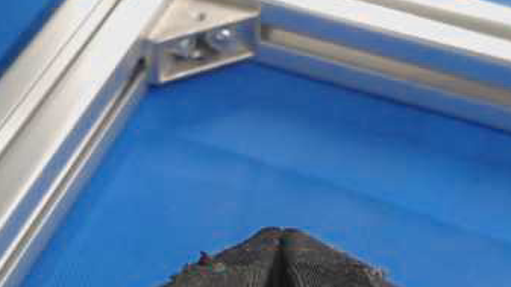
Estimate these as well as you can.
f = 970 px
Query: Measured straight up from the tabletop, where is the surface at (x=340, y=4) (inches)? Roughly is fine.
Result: approx. 1 inch
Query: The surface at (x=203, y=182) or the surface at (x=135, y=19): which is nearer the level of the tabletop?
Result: the surface at (x=203, y=182)
